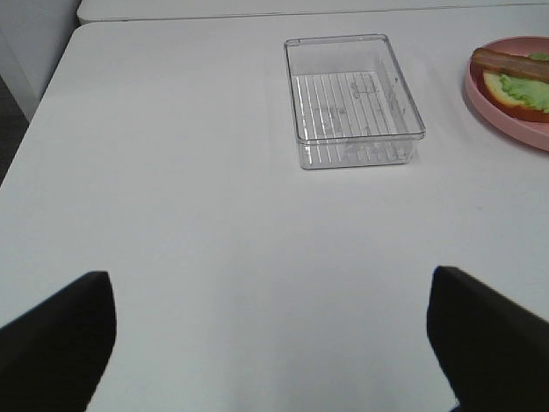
How far are the point at <96, 278> and the point at <468, 174> from each other? [mm]
~446 mm.
How far are the point at <347, 284> and the point at <105, 14> from each other? [mm]
~580 mm.
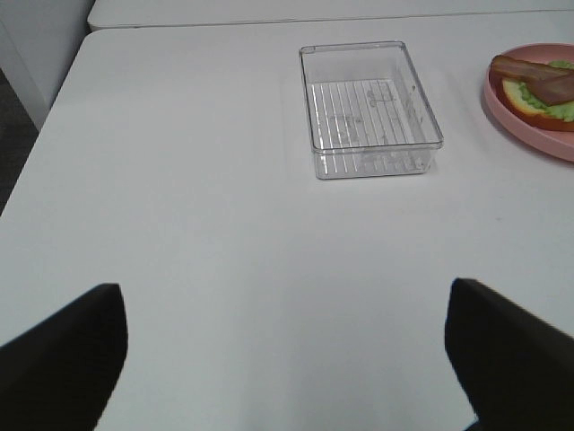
How far are the point at <569, 285> and the point at <462, 356> from each other? [mm]
~350 mm.
How far are the point at <358, 347> and the point at <402, 346> from each other? [mm]
~35 mm.
